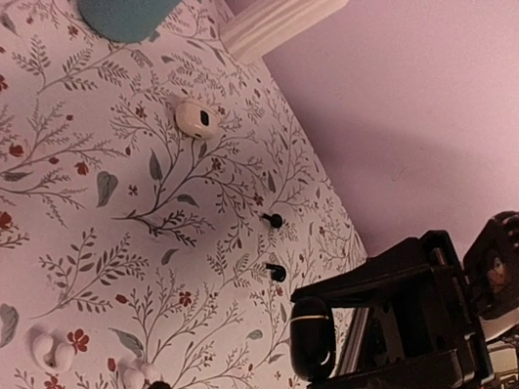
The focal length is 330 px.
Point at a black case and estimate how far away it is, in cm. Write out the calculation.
Location: (313, 337)
Endpoints: (290, 340), (335, 338)
Apparent size = √((335 - 290)² + (340 - 338)²) = 45 px
True size ≈ 2.2 cm
Distance from the camera = focal length · true size / apparent size = 330 · 2.2 / 45 = 16.1 cm
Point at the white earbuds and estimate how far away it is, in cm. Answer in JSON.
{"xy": [52, 348], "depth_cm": 17.0}
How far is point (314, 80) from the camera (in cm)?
61.0
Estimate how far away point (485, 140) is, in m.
0.533
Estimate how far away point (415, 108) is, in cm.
56.3
